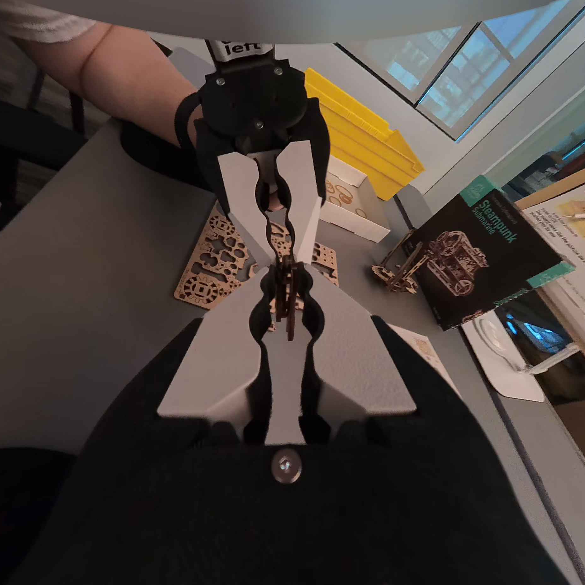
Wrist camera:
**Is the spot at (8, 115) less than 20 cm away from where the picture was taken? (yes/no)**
No

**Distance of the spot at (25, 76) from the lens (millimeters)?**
The depth is 1030 mm.

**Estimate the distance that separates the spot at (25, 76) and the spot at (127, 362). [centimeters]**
160.9 cm

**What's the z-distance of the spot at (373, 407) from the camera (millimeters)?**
Roughly 65 mm.

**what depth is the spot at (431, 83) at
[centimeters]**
Somewhere near 248.5 cm.

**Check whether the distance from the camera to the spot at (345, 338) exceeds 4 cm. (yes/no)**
Yes

